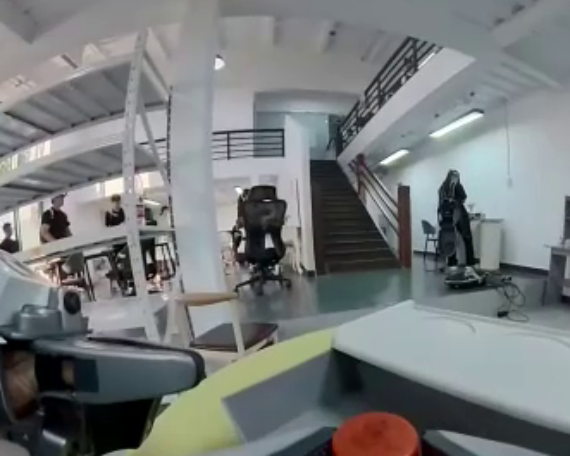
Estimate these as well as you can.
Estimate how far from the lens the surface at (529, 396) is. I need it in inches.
3.3
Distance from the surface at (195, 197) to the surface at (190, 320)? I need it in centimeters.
81.1
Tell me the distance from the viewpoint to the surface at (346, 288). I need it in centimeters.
269.3
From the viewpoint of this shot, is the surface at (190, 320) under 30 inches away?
No.
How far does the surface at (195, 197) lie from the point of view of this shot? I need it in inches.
70.3
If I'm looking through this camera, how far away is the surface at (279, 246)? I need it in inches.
124.5
